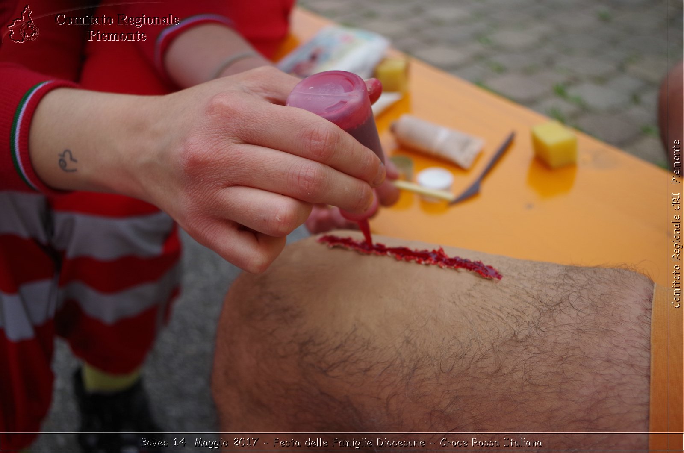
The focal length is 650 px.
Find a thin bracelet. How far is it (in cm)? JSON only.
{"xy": [232, 61], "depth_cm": 59.0}
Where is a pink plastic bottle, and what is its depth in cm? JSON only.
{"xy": [343, 113], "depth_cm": 42.3}
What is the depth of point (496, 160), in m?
0.726
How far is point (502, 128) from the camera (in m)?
0.772
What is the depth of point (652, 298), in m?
0.426
